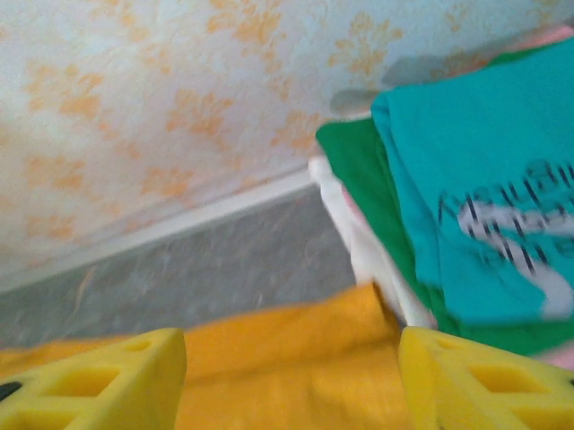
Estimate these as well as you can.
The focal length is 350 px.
Input: Give the depth of the spot at [39, 97] relative to the camera. [inches] Reply in plain English.
Output: Roughly 10 inches from the viewpoint.
Input: What's the depth to the spot at [102, 334]? [inches] Reply in plain English.
Output: 13 inches.
Input: I'd like to know which is nearer the camera: the spot at [546, 253] or the spot at [282, 90]. Reply in plain English.
Output: The spot at [546, 253], it seems.
Input: Give the depth of the spot at [405, 98] relative to the camera. [inches] Reply in plain English.
Output: Looks like 10 inches.
Input: How much more distant from the viewpoint is the spot at [210, 223] than the spot at [252, 108]? [inches] Reply in plain English.
Output: 3 inches.
Input: I need the actual distance from the spot at [405, 98] to the spot at [210, 223], not the on-screen one. [inches] Reply in plain English.
Output: It comes to 9 inches.
Input: Find the distance between the spot at [546, 253] and the spot at [39, 97]. [inches] Reply in plain English.
Output: Approximately 14 inches.
